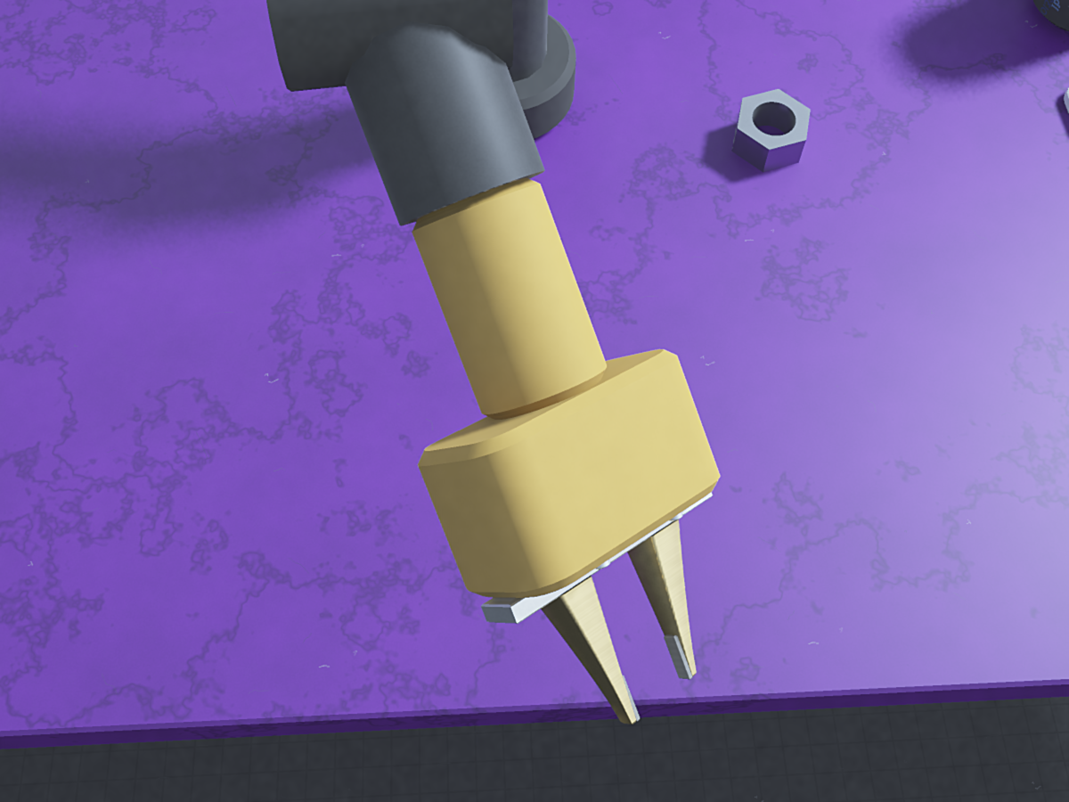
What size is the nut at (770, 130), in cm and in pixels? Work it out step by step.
True span ≈ 4.9 cm
Edge pixels: (764, 171), (778, 89)
Span in the image = √((778 − 764)² + (171 − 89)²) = 83 px
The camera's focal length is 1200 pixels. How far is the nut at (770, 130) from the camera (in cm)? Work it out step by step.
Depth = focal length × true span / span in the image = 1200 × 4.9 / 83 = 70.8 cm
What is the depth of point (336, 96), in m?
0.704
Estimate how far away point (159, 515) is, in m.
0.583
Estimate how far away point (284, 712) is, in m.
0.540
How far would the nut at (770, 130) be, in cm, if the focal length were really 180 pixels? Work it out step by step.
Depth = focal length × true span / span in the image = 180 × 4.9 / 83 = 10.6 cm
